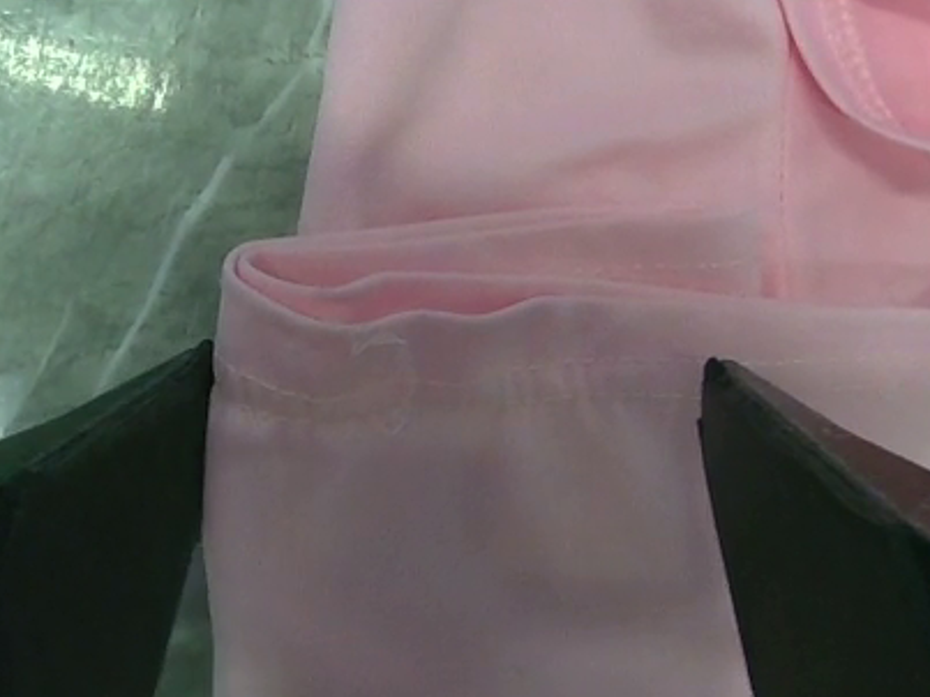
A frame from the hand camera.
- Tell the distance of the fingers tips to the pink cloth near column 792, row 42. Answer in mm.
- Approximately 99mm.
